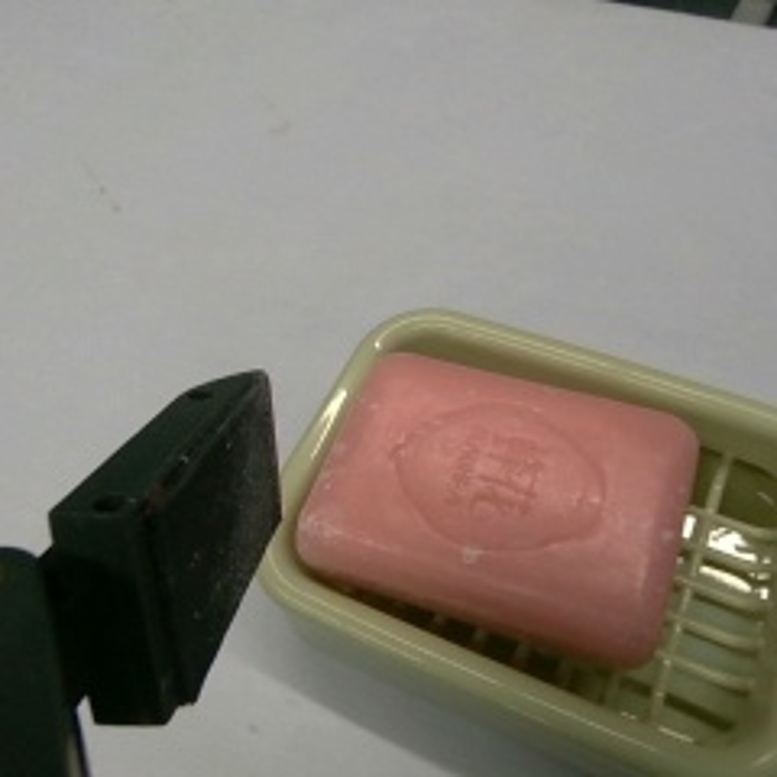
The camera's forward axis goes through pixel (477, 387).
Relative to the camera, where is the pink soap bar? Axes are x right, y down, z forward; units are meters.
(0.004, 0.024, 0.142)
